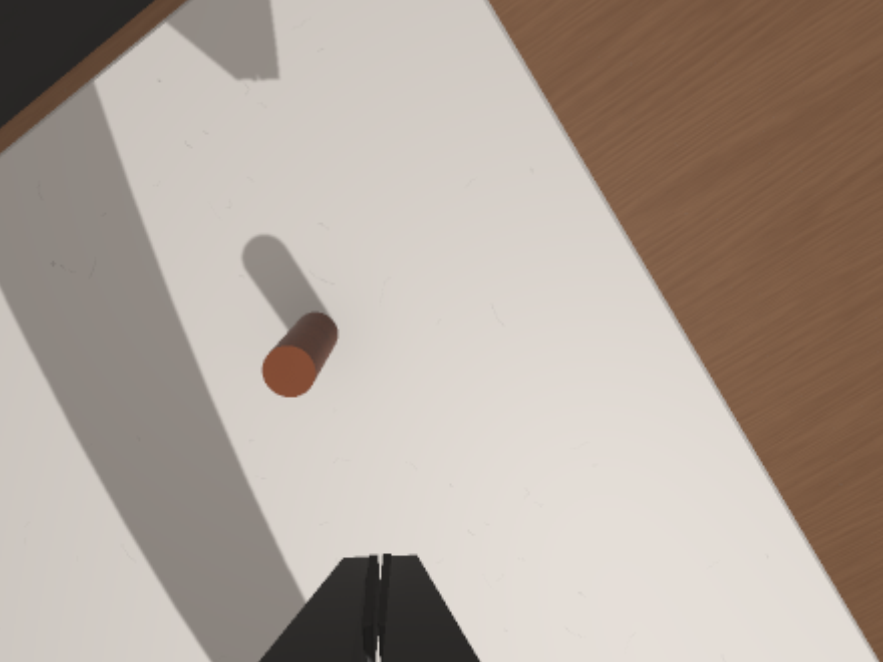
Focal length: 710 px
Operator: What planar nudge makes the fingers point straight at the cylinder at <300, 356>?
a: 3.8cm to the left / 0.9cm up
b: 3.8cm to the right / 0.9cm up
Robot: a
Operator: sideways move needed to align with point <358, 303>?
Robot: 1.9cm to the left
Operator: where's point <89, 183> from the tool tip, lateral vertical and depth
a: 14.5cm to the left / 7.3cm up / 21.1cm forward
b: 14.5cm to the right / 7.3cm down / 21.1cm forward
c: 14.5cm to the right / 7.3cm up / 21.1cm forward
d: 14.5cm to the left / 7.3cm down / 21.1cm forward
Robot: a
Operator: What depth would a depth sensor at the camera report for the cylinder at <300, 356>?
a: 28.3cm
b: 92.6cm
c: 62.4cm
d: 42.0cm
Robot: a
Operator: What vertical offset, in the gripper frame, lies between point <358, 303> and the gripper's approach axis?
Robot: 1.7cm up
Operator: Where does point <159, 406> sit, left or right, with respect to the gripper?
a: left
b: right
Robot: a
